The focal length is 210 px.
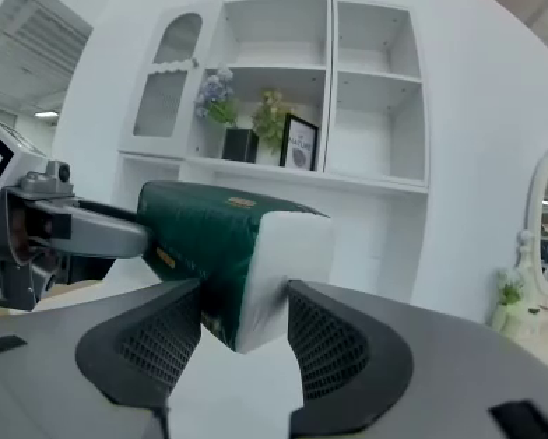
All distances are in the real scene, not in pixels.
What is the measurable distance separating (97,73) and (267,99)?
1322 mm

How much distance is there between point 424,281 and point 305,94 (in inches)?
27.96

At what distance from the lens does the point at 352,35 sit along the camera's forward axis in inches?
24.96

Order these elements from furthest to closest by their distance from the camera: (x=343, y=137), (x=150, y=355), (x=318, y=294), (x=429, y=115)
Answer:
(x=343, y=137)
(x=429, y=115)
(x=318, y=294)
(x=150, y=355)

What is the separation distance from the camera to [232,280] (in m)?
0.106

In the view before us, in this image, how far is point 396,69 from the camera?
2.111 feet

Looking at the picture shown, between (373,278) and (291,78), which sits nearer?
(291,78)

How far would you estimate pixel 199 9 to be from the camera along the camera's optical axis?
0.531 meters

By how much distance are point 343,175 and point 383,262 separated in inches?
16.34

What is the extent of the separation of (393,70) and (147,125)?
982 mm

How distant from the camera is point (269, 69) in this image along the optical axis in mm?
544

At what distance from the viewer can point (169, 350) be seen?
8.8 centimetres

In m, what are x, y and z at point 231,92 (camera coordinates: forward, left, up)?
(0.586, 0.133, 0.402)

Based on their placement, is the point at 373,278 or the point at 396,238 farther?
the point at 373,278

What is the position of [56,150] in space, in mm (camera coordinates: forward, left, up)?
(1009, 1562, 414)

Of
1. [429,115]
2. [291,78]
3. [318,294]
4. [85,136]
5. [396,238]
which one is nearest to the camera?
[318,294]

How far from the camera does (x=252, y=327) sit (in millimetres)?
111

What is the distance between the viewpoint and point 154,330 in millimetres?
76

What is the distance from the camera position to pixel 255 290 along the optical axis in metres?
0.104

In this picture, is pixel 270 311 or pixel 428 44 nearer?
pixel 270 311

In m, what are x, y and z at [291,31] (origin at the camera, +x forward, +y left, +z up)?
(0.670, -0.094, 0.779)

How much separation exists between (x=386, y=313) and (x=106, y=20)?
88.49 inches

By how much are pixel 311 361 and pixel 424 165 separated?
59.8 cm
